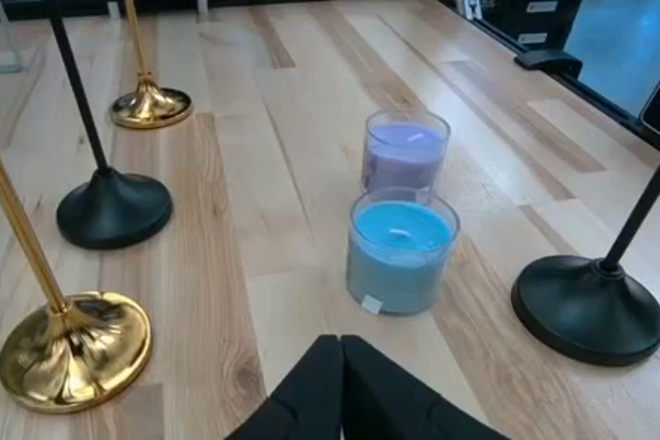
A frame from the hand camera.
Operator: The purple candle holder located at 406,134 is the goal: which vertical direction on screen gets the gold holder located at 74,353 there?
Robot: up
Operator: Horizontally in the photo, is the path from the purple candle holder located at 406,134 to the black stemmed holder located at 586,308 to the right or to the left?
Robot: right
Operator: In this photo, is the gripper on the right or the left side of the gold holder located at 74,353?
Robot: right
